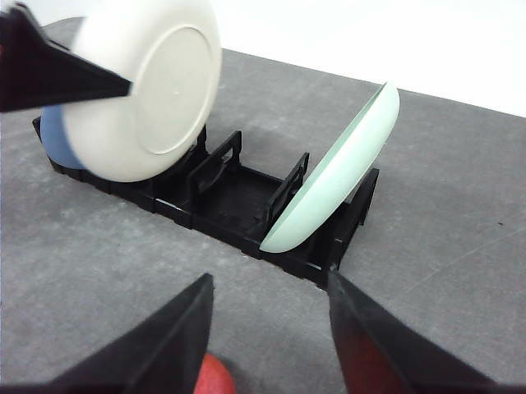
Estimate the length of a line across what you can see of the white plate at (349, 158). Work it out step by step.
Physical span ≈ 16.6 cm
Edge pixels: (277, 252), (398, 95)
Span in pixels = √((398 - 277)² + (252 - 95)²) = 198 px
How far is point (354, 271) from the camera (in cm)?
39.5
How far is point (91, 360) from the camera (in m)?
0.074
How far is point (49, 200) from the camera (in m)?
0.460
